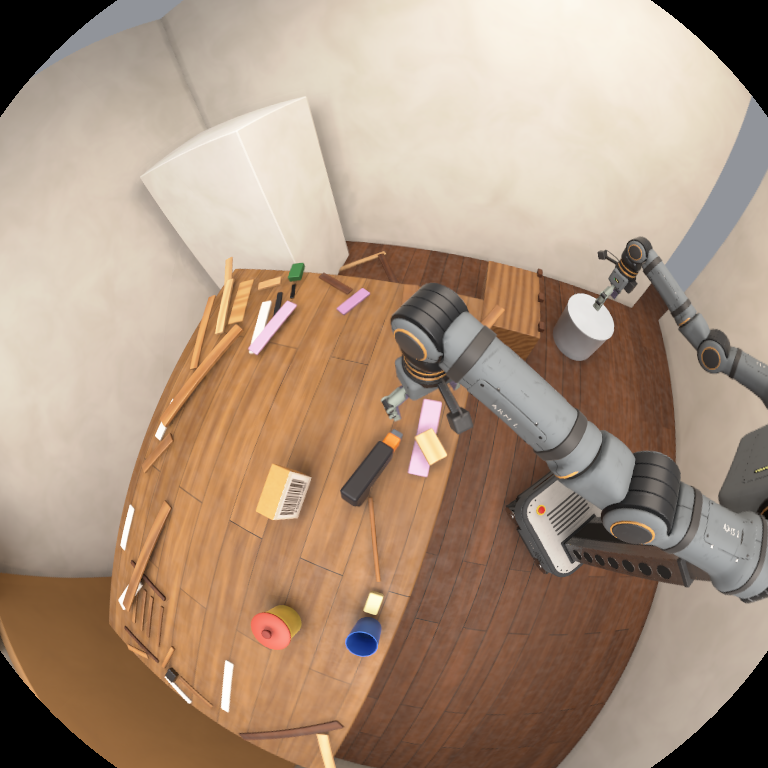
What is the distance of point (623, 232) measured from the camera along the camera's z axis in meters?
1.17

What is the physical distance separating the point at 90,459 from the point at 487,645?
267.2 cm

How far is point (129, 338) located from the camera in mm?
1349

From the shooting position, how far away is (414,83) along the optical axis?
86.6 centimetres

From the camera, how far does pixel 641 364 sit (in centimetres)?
144.6

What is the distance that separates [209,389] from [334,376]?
0.46 meters

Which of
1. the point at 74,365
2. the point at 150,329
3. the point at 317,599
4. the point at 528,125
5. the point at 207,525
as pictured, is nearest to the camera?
the point at 317,599

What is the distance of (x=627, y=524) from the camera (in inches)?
7.28

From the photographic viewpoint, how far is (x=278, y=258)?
1448 millimetres

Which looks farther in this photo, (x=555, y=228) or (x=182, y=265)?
(x=182, y=265)

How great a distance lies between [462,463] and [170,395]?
1.37 m

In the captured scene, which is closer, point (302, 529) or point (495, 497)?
point (302, 529)

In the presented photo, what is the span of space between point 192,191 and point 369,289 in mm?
1224

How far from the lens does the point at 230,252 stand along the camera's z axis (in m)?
1.48

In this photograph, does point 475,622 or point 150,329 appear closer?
point 475,622

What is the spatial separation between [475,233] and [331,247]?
1024 mm

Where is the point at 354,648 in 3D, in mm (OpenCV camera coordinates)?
(-67, 600, 437)

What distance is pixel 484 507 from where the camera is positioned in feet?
4.17

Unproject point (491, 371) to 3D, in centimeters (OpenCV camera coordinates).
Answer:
(9.7, -1.1, 24.1)

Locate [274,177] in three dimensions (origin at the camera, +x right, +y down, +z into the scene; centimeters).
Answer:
(-52.7, -99.5, 103.1)

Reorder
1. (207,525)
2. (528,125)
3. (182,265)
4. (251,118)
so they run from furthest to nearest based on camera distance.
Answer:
1. (182,265)
2. (528,125)
3. (251,118)
4. (207,525)

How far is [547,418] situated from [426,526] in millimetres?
500

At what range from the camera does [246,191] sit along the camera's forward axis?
101.2 centimetres
